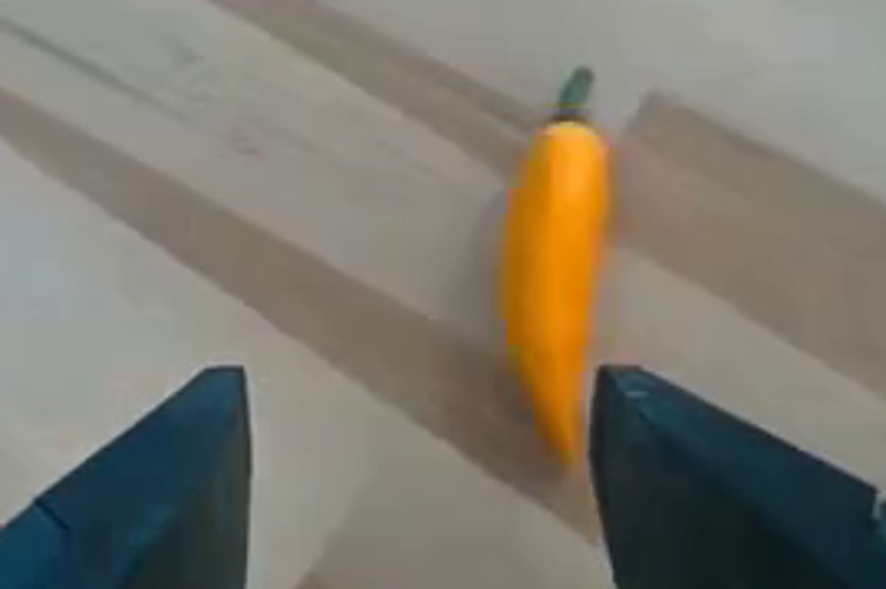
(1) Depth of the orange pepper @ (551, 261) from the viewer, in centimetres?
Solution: 16.9 centimetres
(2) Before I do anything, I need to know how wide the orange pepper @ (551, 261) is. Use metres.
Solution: 0.016 metres
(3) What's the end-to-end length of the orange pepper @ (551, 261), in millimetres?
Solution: 59 millimetres
